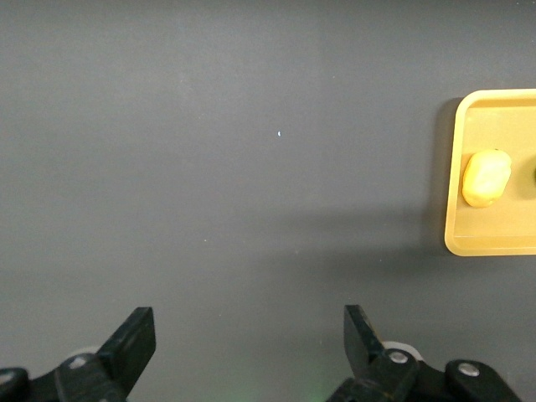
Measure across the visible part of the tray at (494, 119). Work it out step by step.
Actual size ≈ 26.4 cm
Edge pixels: (490, 90), (490, 255)
Apparent size = 255 − 90 = 165 px
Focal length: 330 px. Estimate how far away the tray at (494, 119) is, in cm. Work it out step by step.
Distance from the camera = focal length × actual size ÷ apparent size = 330 × 26.4 ÷ 165 = 52.8 cm
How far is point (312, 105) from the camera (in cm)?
51.9
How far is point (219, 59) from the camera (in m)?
0.505
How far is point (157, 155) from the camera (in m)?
0.539
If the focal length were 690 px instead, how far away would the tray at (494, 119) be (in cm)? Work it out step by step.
Distance from the camera = focal length × actual size ÷ apparent size = 690 × 26.4 ÷ 165 = 110.4 cm
